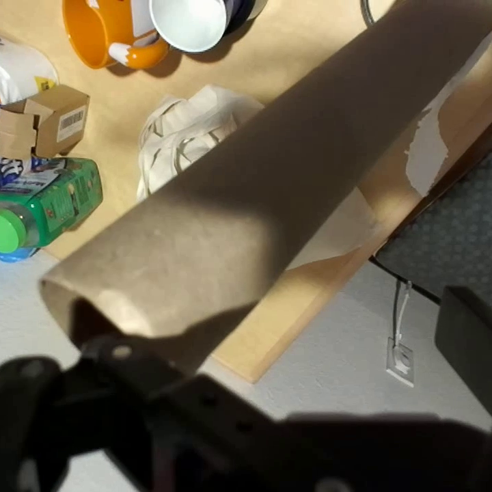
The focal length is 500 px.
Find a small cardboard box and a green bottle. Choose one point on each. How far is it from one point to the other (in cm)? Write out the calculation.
Small cardboard box: pixel (43, 120), depth ≈ 65.7 cm
Green bottle: pixel (46, 202), depth ≈ 67.8 cm
Gap in the image plane ≈ 10.6 cm
Depth gap = 67.8 - 65.7 = 2.1 cm
Straight-line distance = √(gap in the image plane² + depth gap²) = √(10.6² + 2.1²) = 10.8 cm
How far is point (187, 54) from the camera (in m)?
0.653
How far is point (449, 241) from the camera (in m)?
0.986
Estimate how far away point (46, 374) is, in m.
0.105
